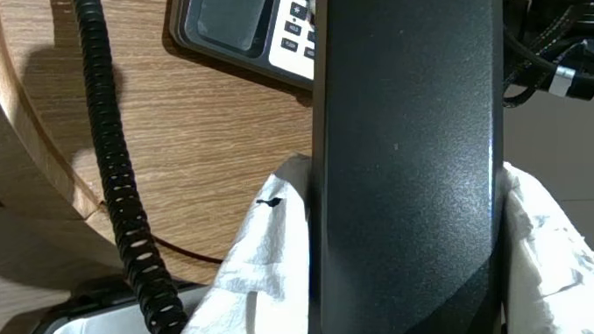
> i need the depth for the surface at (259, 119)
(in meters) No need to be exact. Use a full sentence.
The camera sees the surface at (259, 119) at a depth of 0.47 meters.
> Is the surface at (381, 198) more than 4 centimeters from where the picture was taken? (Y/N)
Y.
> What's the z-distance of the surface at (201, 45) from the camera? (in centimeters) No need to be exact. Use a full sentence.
Seen from the camera, the surface at (201, 45) lies at a depth of 40 centimeters.
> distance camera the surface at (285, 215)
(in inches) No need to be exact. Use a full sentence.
Along the camera's viewing axis, the surface at (285, 215) is 4 inches out.
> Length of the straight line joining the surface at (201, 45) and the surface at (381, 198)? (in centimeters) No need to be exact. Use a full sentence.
The surface at (201, 45) and the surface at (381, 198) are 33 centimeters apart.
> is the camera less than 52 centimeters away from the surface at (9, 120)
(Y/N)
Y.
